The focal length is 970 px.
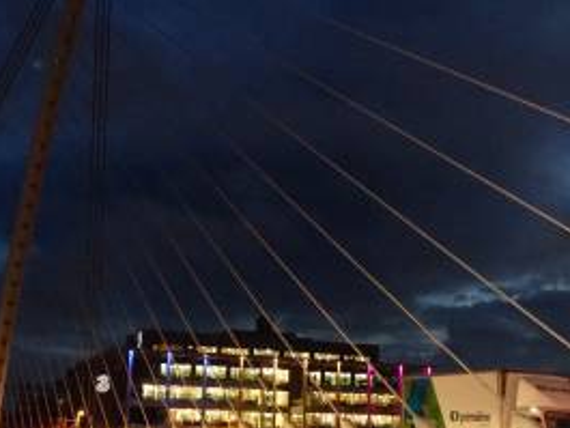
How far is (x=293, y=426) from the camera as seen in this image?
2858cm

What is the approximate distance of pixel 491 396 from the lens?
29.8 metres

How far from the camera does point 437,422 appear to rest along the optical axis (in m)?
32.1

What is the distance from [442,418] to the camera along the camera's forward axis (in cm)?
3187

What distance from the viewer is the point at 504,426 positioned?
2912 cm

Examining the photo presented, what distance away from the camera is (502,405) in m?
29.3

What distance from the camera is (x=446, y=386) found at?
32041 millimetres

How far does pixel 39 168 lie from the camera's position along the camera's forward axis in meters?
56.2
